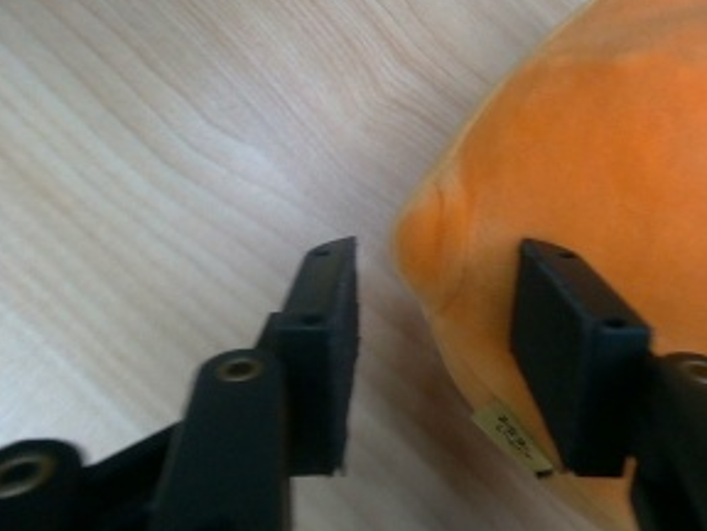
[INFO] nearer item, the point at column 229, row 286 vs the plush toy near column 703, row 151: The plush toy near column 703, row 151
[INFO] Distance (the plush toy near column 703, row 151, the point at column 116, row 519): 11.8 centimeters
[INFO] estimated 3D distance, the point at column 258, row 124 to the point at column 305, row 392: 11.4 centimeters
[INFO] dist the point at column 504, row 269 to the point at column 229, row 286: 7.8 centimeters
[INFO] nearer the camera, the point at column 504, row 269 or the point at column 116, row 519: The point at column 116, row 519
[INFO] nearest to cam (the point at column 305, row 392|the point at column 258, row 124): The point at column 305, row 392
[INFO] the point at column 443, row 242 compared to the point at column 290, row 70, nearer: The point at column 443, row 242
